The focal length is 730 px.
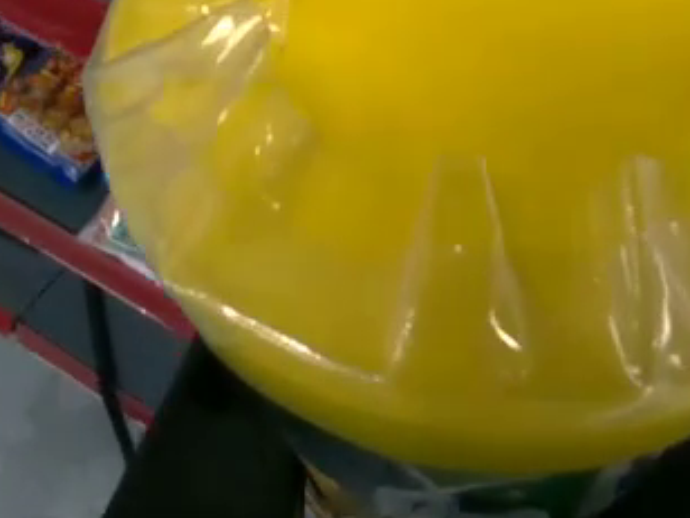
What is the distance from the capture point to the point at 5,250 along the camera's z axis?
1223 millimetres

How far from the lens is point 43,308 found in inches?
46.59

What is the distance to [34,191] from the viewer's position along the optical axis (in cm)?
81.8

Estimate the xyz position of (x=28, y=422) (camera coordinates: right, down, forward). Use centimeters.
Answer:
(-50.3, 26.0, 119.6)

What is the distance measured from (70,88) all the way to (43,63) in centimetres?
5.6

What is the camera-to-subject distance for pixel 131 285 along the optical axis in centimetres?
78.8

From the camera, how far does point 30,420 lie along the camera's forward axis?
1.197m

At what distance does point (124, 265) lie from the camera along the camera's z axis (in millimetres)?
781

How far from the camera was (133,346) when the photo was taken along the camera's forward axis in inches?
45.83

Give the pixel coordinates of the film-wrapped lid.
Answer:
(505,106)

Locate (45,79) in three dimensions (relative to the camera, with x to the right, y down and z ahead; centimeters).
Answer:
(-34.9, -20.9, 85.7)

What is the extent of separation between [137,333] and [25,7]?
808 millimetres

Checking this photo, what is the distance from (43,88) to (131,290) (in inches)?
10.51

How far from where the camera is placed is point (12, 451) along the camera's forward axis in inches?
46.32
